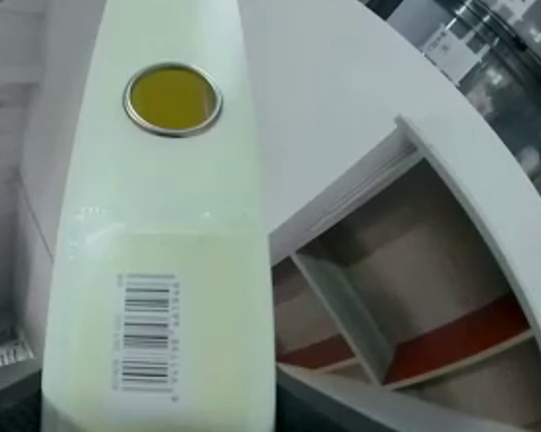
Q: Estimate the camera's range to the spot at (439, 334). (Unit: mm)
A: 518 mm.
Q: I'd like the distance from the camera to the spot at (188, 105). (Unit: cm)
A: 10.5 cm.
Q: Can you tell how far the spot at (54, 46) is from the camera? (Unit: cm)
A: 106.7 cm.
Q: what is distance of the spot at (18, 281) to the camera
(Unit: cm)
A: 255.9 cm.
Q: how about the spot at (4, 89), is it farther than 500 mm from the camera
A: Yep.
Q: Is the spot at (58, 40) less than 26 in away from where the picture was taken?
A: Nope.
